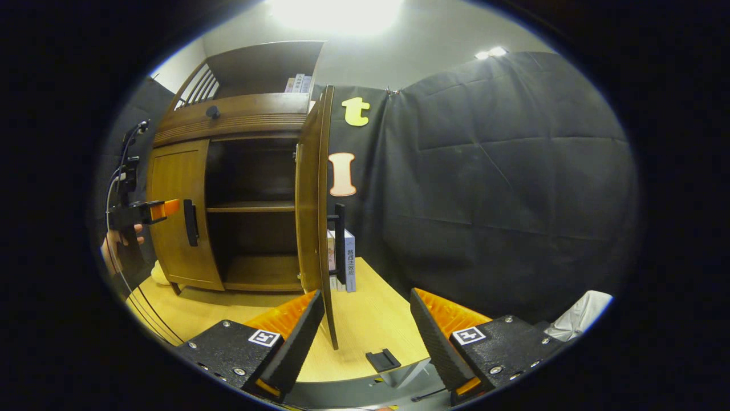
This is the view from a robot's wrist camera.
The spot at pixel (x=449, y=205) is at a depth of 75.6 centimeters.
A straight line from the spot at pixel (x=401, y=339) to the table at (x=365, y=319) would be 14.3 centimeters long.
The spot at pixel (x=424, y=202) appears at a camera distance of 87.7 centimeters.
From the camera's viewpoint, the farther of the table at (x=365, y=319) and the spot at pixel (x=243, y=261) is the spot at pixel (x=243, y=261).
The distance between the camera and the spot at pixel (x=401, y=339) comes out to 39.0 centimeters.
